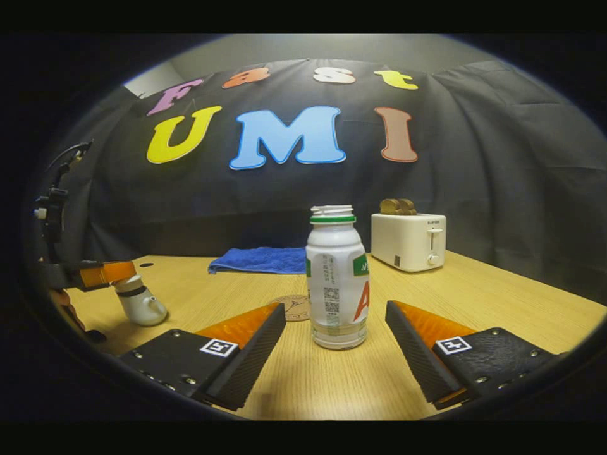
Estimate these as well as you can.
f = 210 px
**Question:** Please identify which of the wooden table at pixel 497,297 and point 336,145 is nearest the camera. Use a full sentence.
**Answer:** Weighing the wooden table at pixel 497,297 against point 336,145 for camera distance, the nearer is the wooden table at pixel 497,297.

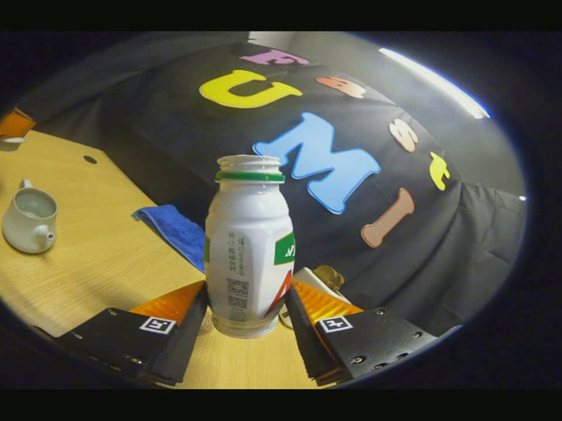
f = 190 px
**Question:** Please identify which of point 313,185 and point 175,330 is nearest the camera. Use a full sentence.
**Answer:** Weighing point 313,185 against point 175,330 for camera distance, the nearer is point 175,330.

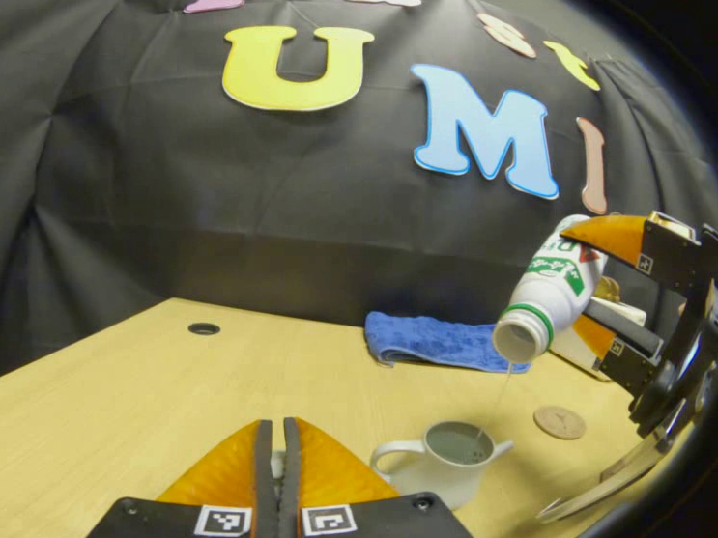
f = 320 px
**Question:** Please identify which of the folded blue cloth at pixel 436,342 and the wooden table at pixel 115,414 is nearest the camera. Use a full sentence.
**Answer:** Weighing the folded blue cloth at pixel 436,342 against the wooden table at pixel 115,414 for camera distance, the nearer is the wooden table.

